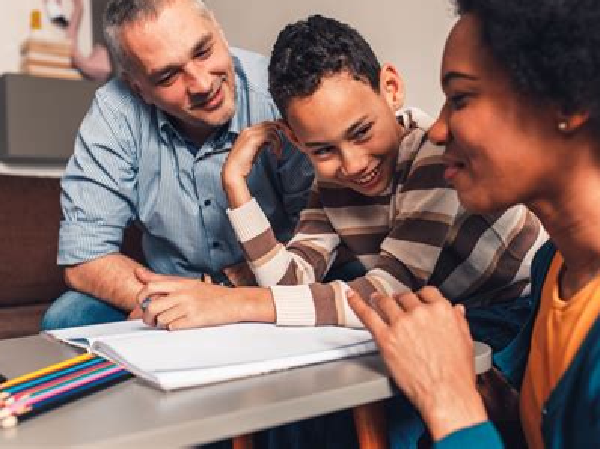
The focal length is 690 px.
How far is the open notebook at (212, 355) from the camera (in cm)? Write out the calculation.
Endpoints: (45, 334), (374, 340)
Physical size: about 36.1 cm
Size in the image = sqrt((374 - 45)^2 + (340 - 334)^2) = 329 px
Distance = focal length * physical size / size in the image = 690 * 36.1 / 329 = 75.7 cm
